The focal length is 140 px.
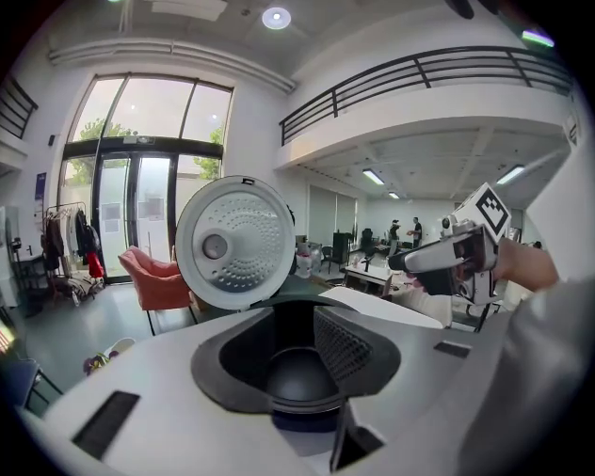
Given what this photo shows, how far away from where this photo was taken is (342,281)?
2822 millimetres

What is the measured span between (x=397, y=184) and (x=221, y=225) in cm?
554.9

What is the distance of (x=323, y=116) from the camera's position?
214.6cm

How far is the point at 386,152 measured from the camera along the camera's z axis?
92.57 inches

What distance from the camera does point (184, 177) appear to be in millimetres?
2164

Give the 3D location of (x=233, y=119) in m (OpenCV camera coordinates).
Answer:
(-1.324, -2.516, 2.333)

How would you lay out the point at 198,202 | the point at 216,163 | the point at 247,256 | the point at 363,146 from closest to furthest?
1. the point at 198,202
2. the point at 247,256
3. the point at 363,146
4. the point at 216,163

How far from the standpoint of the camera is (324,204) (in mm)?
4576

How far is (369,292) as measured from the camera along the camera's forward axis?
1902 mm

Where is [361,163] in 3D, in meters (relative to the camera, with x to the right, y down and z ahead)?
(1.536, -1.798, 3.042)

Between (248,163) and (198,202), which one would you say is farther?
(248,163)

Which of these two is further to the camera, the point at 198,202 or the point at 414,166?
the point at 414,166

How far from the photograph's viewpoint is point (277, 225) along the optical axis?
0.34 m

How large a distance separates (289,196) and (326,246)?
72.44 inches

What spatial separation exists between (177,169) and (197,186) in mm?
518

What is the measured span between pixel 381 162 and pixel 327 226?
8.658ft

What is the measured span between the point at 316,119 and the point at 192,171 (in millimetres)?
2627

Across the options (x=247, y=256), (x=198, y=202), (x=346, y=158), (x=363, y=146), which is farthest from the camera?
(x=346, y=158)

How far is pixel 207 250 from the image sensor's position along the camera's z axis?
0.21 m

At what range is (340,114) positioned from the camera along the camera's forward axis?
1957 millimetres

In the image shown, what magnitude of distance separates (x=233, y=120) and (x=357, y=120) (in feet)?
8.04

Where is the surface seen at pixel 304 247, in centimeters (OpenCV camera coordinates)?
(17.8, 25.0, 357.0)

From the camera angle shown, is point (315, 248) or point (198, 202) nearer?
point (198, 202)
